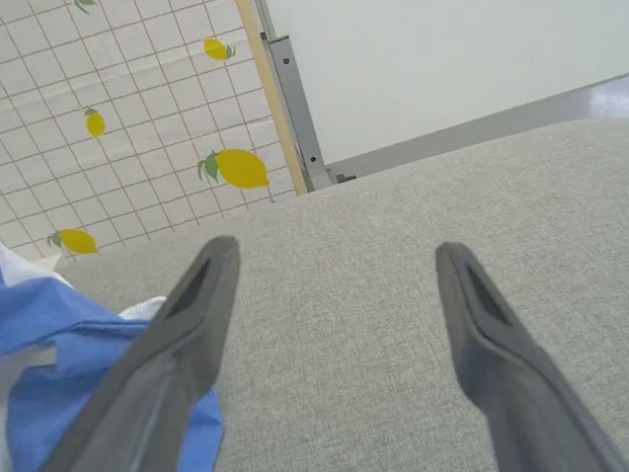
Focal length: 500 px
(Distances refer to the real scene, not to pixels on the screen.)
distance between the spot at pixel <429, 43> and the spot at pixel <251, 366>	0.909 m
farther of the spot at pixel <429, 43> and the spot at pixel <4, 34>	the spot at pixel <429, 43>
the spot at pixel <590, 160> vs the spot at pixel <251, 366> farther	the spot at pixel <590, 160>
